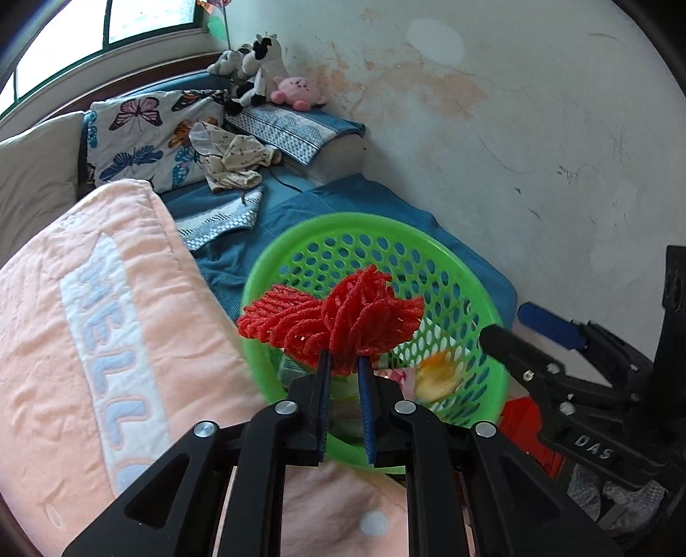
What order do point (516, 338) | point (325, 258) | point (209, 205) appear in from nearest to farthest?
point (516, 338) < point (325, 258) < point (209, 205)

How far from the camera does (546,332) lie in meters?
0.150

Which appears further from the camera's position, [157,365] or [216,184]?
[216,184]

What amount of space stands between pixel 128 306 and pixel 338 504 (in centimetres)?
24.6

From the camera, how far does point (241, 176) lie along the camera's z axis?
78.3 cm

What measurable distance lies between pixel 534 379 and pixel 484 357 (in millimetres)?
191

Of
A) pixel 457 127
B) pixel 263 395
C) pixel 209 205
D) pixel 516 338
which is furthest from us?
pixel 209 205

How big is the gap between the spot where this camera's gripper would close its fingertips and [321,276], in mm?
210

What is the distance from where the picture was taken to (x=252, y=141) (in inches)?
32.34

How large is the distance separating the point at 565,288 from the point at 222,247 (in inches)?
41.37

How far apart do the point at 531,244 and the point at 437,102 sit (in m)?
0.526

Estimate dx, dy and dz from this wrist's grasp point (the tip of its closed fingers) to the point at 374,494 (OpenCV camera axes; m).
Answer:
(0.024, 0.110, 0.016)

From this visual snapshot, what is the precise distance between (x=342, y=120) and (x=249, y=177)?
40.3cm

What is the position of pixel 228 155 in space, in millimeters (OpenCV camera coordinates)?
(-398, -477, 777)

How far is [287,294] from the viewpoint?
150 millimetres

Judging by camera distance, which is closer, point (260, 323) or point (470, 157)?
point (260, 323)

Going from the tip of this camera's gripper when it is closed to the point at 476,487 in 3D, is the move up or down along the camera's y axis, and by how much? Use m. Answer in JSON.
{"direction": "down", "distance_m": 0.017}

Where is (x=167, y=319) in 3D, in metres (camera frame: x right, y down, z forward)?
(-0.151, 0.024, 0.192)

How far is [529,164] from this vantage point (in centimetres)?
54.3

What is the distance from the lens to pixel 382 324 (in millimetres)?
121

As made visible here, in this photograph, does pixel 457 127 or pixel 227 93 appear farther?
pixel 227 93

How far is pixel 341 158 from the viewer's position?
2.758 ft

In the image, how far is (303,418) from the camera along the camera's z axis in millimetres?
74

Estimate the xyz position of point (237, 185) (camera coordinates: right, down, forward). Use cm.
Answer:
(-34.2, -34.7, 76.7)

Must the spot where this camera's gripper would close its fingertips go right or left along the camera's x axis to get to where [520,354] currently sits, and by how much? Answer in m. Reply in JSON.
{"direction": "right", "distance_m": 0.091}

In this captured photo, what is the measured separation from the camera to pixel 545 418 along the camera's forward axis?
0.080 m

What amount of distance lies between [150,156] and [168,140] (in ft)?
0.303
